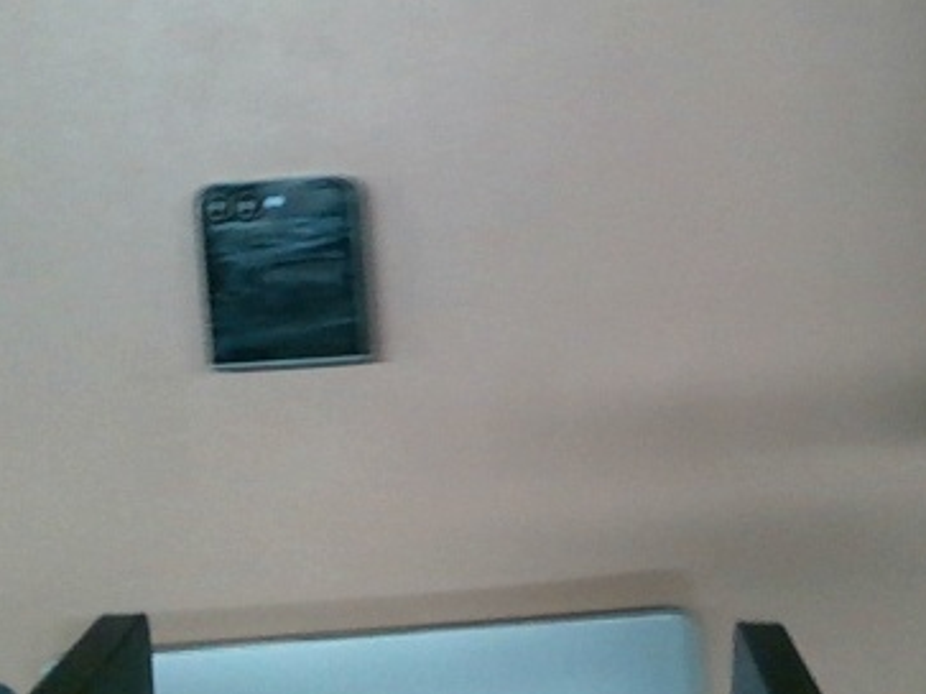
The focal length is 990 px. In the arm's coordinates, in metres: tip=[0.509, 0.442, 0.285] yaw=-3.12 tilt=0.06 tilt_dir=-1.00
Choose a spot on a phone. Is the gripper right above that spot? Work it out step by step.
Phone: at (286, 281)
Spot straight below the gripper: (507, 376)
Error right in the picture ≈ -0.098 m
Error up in the picture ≈ 0.045 m
Picture right, in the arm's axes = (cos(yaw), sin(yaw)) = (cos(-3.12), sin(-3.12)) = (-1.000, -0.022)
Picture up, in the arm's axes = (-sin(yaw), cos(yaw)) = (0.022, -1.000)
Move = error right × picture right + error up × picture up = -0.098 × (-1.000, -0.022) + 0.045 × (0.022, -1.000) = (0.099, -0.043) m
New position = tip + move = (0.509, 0.442) + (0.099, -0.043) = (0.608, 0.399) m
Length of the move = √(0.099² + (-0.043)²) = 0.108 m
Lined up (within 0.02 m)? 0.108 ≥ 0.02, so no
